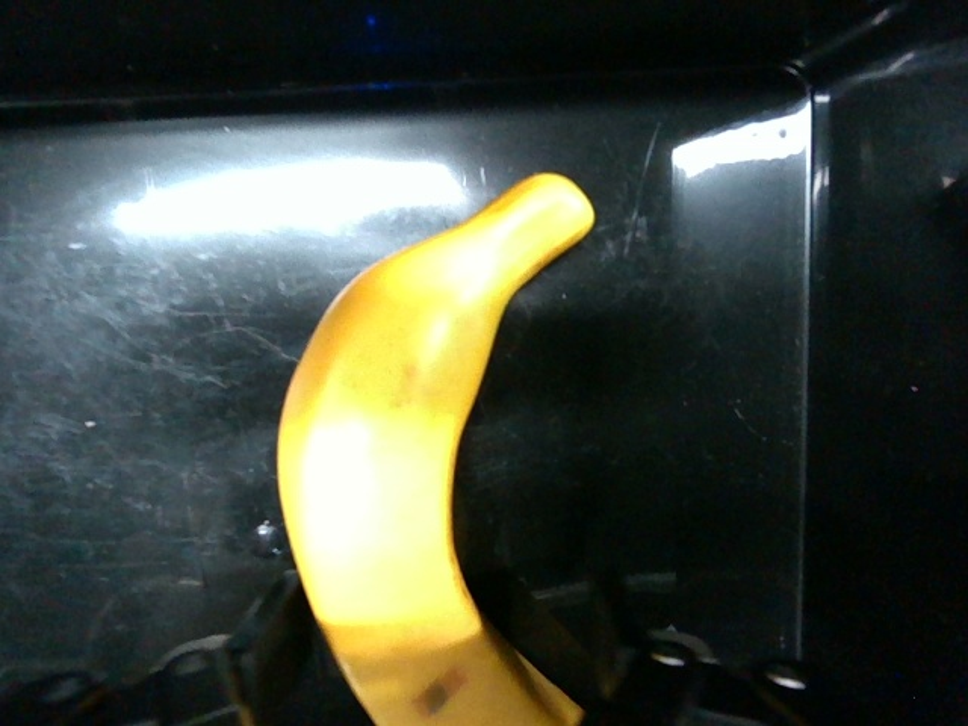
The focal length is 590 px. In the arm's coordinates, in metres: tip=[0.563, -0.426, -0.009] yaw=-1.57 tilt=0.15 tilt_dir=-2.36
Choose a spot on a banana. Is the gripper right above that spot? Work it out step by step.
Banana: pixel (409, 439)
Spot straight below the gripper: (451, 591)
Gap right in the image ≈ -0.008 m
Gap up in the image ≈ 0.056 m
Image right, in the arm's axes = (cos(yaw), sin(yaw)) = (cos(-1.57), sin(-1.57)) = (0.001, -1.000)
Image up, in the arm's axes = (-sin(yaw), cos(yaw)) = (1.000, 0.001)
Move = gap right · image right + gap up · image up = -0.008 · (0.001, -1.000) + 0.056 · (1.000, 0.001) = (0.056, 0.008) m
New position = tip + move = (0.563, -0.426) + (0.056, 0.008) = (0.619, -0.418) m
Length of the move = √(0.056² + 0.008²) = 0.057 m
Lined up (within 0.02 m)? 0.057 ≥ 0.02, so no
